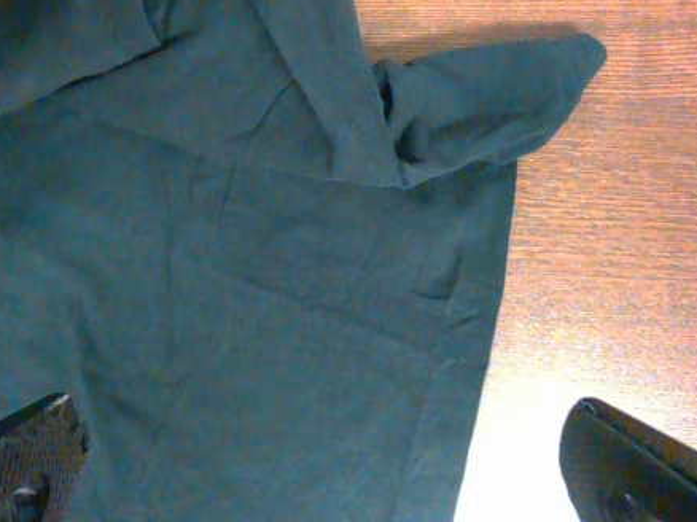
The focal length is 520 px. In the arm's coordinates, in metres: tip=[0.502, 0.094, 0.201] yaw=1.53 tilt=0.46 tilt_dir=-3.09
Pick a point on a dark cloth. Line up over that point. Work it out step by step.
Dark cloth: pixel (207, 258)
Spot straight below the gripper: (339, 306)
Offset right in the picture ≈ -0.078 m
Offset up in the picture ≈ 0.027 m
Picture right, in the arm's axes = (cos(yaw), sin(yaw)) = (cos(1.53), sin(1.53)) = (0.041, 0.999)
Picture up, in the arm's axes = (-sin(yaw), cos(yaw)) = (-0.999, 0.041)
Move = offset right · picture right + offset up · picture up = -0.078 · (0.041, 0.999) + 0.027 · (-0.999, 0.041) = (-0.030, -0.077) m
New position = tip + move = (0.502, 0.094) + (-0.030, -0.077) = (0.472, 0.017) m
Distance to move = √((-0.030)² + (-0.077)²) = 0.083 m
Lined up before moving (within 0.02 m)? 0.083 ≥ 0.02, so no
